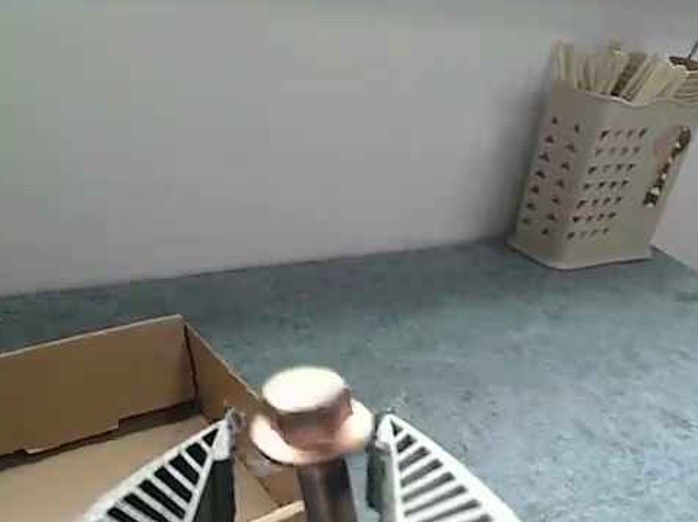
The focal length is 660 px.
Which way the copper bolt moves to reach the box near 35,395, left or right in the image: left.
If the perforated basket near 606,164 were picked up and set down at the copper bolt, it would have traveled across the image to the left.
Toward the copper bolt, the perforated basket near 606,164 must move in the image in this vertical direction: down.
